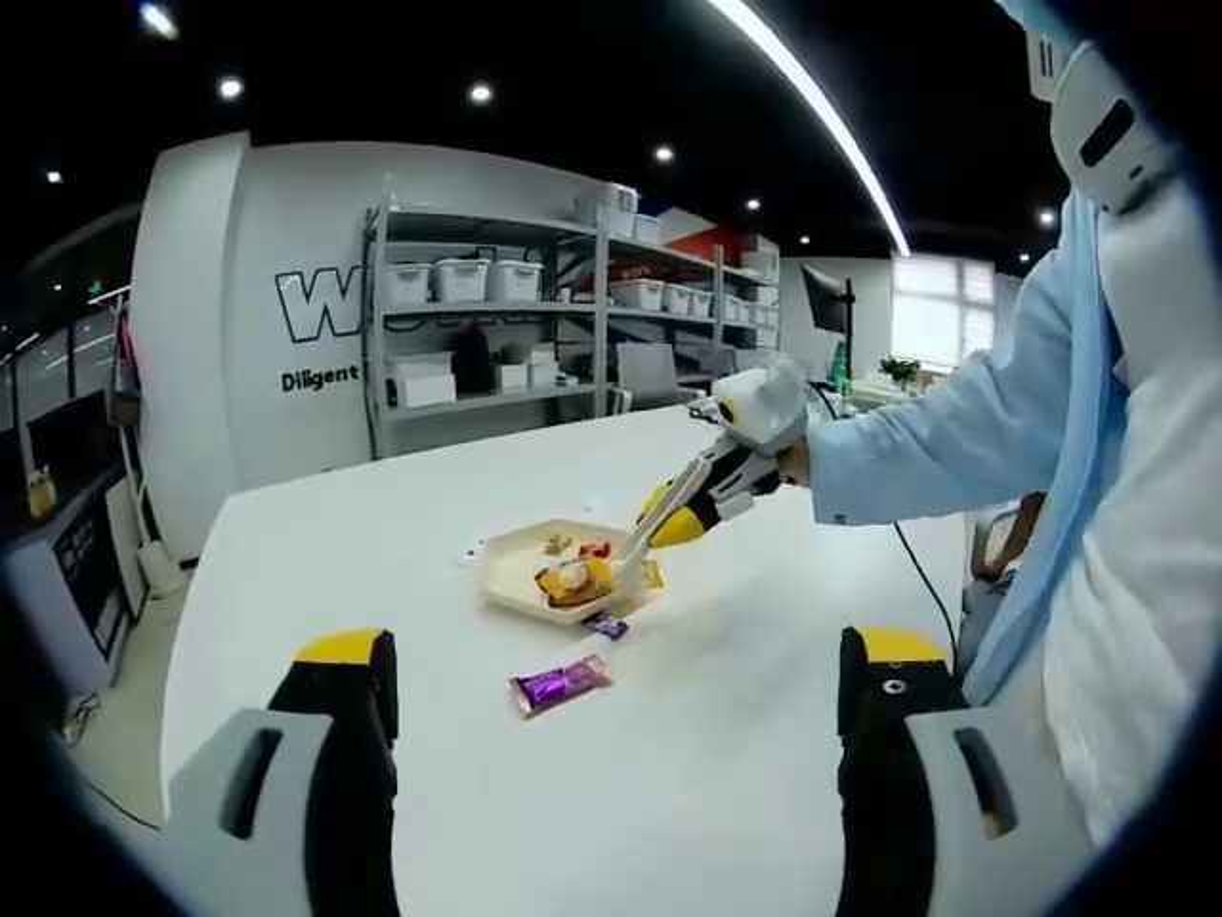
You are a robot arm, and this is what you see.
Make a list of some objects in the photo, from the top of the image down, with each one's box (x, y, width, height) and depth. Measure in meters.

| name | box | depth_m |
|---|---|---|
| white storage bin | [577, 183, 63, 54] | 2.582 |
| white storage bin | [634, 214, 29, 31] | 2.927 |
| white storage bin | [743, 250, 38, 35] | 4.624 |
| white storage bin | [432, 258, 57, 44] | 1.939 |
| white storage bin | [487, 260, 55, 42] | 2.138 |
| white storage bin | [386, 264, 46, 49] | 1.825 |
| black monitor | [802, 266, 53, 112] | 2.048 |
| white storage bin | [609, 279, 55, 32] | 3.058 |
| white storage bin | [663, 285, 30, 30] | 3.316 |
| white storage bin | [747, 287, 32, 19] | 4.793 |
| white storage bin | [689, 290, 23, 27] | 3.594 |
| grey metal shelf | [384, 300, 212, 19] | 1.884 |
| grey chair | [611, 344, 94, 69] | 2.976 |
| green potted plant | [880, 357, 42, 35] | 3.309 |
| white storage bin | [529, 361, 30, 27] | 2.716 |
| white storage bin | [496, 365, 35, 27] | 2.597 |
| white storage bin | [397, 373, 59, 36] | 2.057 |
| grey metal shelf | [386, 384, 210, 38] | 2.150 |
| beige tray | [481, 520, 172, 105] | 0.522 |
| purple candy bar | [510, 655, 101, 63] | 0.298 |

